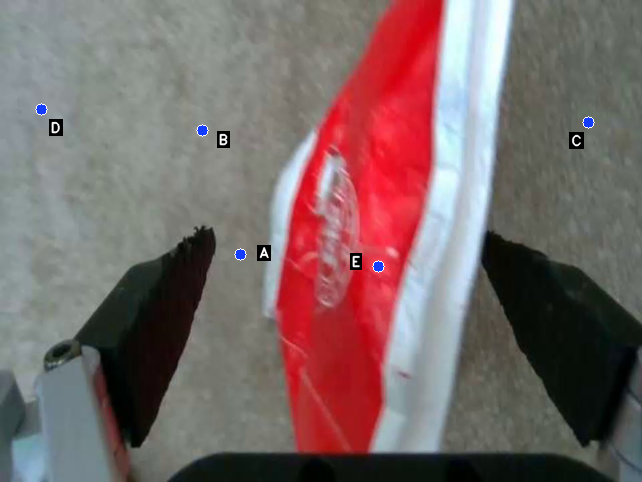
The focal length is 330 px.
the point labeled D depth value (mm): 209
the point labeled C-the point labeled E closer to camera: point labeled E
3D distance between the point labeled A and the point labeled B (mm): 58
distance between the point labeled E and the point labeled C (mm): 120
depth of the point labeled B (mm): 186
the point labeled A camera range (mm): 181
